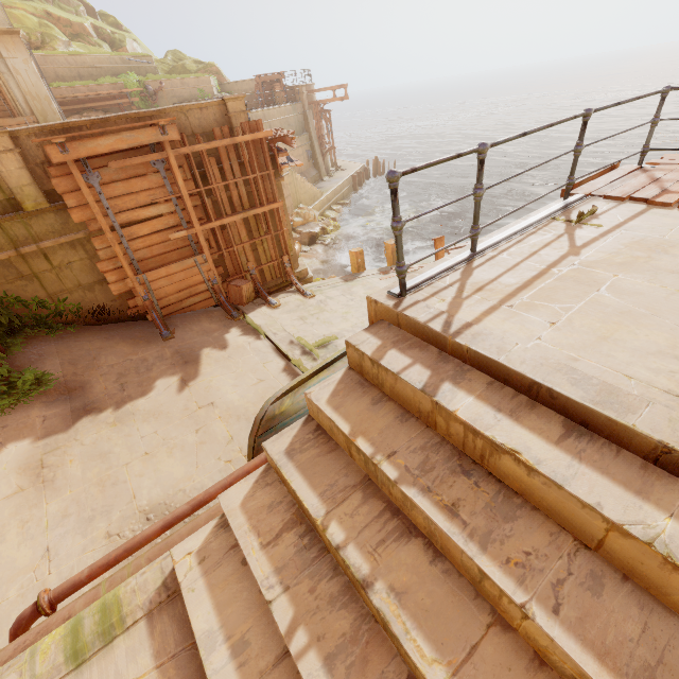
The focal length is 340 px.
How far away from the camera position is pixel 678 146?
33312 millimetres

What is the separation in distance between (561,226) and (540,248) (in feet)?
2.25

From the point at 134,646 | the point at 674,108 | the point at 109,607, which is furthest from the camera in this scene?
the point at 674,108

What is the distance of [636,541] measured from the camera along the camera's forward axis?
145 cm

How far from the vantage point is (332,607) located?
2.03m

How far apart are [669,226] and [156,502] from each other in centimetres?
734

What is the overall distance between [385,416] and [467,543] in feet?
3.10

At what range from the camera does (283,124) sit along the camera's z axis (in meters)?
25.0

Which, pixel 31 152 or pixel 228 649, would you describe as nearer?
pixel 228 649

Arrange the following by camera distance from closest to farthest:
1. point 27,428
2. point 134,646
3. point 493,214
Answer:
point 134,646 → point 27,428 → point 493,214

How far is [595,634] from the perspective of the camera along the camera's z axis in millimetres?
1421

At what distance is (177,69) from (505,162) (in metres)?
33.2

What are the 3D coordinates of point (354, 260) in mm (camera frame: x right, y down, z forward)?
(586, -3012, 12938)

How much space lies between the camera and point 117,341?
28.0 ft

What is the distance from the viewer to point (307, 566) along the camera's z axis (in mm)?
2225

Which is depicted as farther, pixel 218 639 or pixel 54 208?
pixel 54 208

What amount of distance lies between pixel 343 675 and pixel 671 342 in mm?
2713

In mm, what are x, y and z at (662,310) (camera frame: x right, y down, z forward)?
(2260, -204, 2375)

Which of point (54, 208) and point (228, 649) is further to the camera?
point (54, 208)

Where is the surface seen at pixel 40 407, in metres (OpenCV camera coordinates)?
(-5.89, 1.35, 6.69)

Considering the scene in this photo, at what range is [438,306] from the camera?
2.79m

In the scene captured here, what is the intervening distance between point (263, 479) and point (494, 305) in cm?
234

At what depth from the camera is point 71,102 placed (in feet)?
64.4
